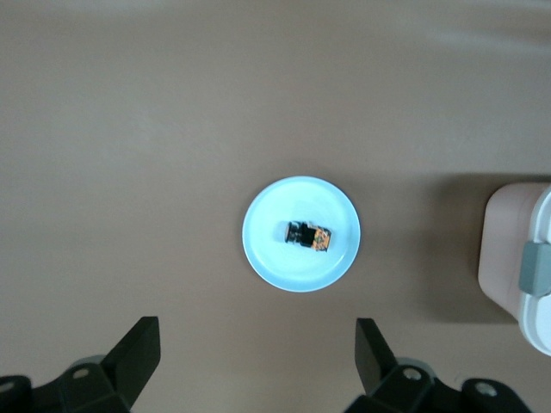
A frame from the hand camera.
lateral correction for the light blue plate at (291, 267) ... Right.
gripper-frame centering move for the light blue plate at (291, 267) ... 0.03 metres right, 0.06 metres down.
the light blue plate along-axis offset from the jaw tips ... 0.38 metres.
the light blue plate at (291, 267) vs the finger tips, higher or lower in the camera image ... Higher.
